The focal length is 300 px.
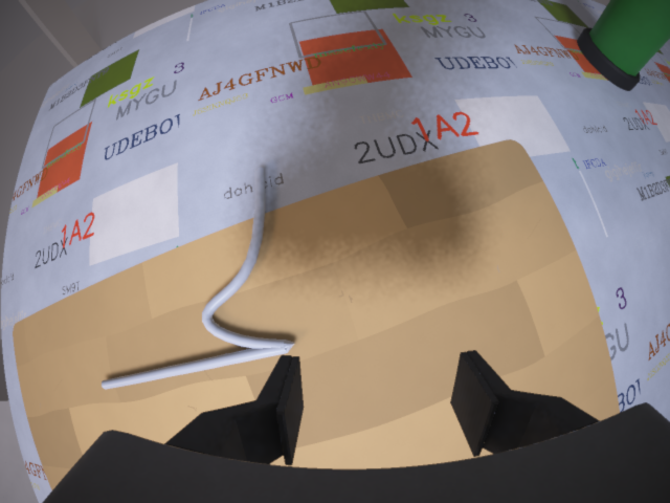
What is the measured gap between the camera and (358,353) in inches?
5.79

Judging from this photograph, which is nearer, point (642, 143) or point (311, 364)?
point (311, 364)

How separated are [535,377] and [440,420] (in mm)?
62

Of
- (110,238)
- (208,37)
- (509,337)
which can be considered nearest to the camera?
(509,337)

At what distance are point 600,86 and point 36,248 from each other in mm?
565

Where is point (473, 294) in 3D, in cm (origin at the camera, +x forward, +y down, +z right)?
(15.1, 2.4, 7.5)

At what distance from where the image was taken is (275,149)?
0.181 meters

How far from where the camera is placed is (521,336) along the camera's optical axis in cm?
14.3

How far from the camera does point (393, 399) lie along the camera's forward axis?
0.140 meters

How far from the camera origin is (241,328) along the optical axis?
153 mm

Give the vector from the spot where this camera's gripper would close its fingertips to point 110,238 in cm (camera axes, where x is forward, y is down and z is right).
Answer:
(8.7, -4.9, -17.1)

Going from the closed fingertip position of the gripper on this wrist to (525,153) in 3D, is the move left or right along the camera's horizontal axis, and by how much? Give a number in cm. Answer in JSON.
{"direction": "right", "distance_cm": 11.7}

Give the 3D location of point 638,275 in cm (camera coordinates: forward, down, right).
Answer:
(14.6, 1.8, 22.7)

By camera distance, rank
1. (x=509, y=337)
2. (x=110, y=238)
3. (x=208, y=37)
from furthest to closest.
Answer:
(x=208, y=37) > (x=110, y=238) > (x=509, y=337)

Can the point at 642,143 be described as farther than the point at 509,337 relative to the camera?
Yes

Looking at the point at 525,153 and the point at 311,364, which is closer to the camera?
the point at 311,364

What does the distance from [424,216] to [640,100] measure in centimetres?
34.6

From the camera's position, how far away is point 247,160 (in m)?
0.180

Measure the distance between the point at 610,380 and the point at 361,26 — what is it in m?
0.335

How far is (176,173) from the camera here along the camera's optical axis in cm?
18.1

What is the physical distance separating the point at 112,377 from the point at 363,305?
0.549 ft

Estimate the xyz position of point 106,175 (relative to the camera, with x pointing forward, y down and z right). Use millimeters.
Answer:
(187, -60, -181)

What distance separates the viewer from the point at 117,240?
0.171 m

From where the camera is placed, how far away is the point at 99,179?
0.187m

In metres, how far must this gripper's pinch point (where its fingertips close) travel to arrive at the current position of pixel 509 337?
0.102

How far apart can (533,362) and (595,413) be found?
7.2 centimetres
